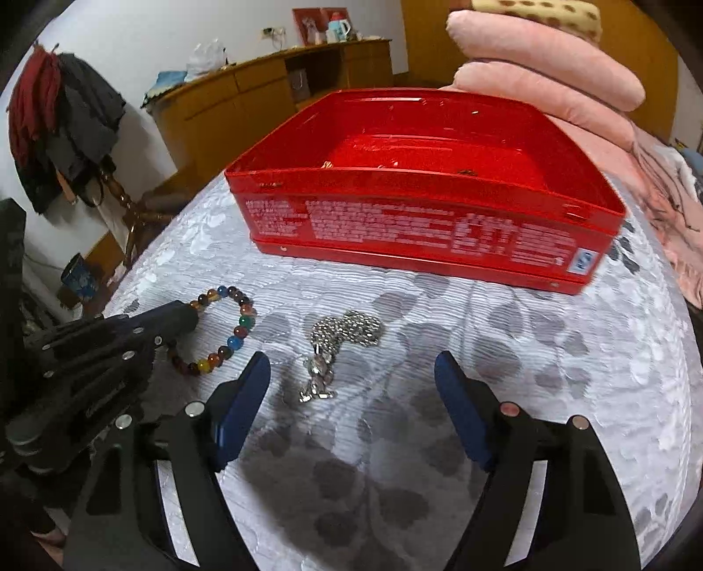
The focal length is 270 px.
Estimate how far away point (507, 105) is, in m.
0.22
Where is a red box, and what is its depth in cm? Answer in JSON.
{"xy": [465, 185], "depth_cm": 10.8}
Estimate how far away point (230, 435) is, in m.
0.07
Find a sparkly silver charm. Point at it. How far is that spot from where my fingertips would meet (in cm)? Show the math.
Where the fingertips would meet: at (354, 362), depth ≈ 12.9 cm
Sparkly silver charm: at (357, 328), depth ≈ 14.2 cm
Forward = object depth − fingertip depth = 14.2 − 12.9 = 1.3 cm
Right of the fingertips ≈ 0.1 cm
Down from the fingertips ≈ -1.5 cm
Total distance = √(forward² + right² + down²) = √(1.3² + 0.1² + (-1.5)²) = 2.0 cm
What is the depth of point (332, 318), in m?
0.15
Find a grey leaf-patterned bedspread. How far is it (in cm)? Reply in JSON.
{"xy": [364, 480], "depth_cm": 9.6}
